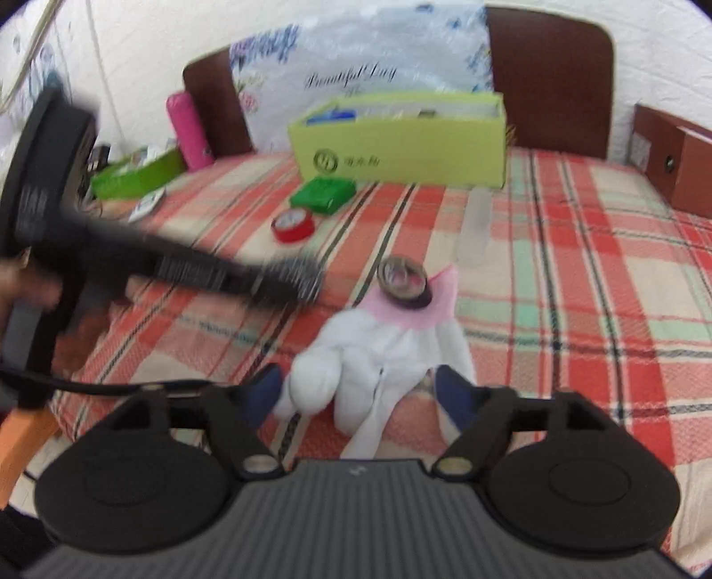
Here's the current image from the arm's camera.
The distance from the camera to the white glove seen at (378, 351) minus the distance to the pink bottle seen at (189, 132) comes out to -395 millimeters.
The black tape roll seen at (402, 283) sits 237 millimeters from the camera.
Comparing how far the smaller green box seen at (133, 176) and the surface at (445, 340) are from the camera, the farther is the smaller green box seen at (133, 176).
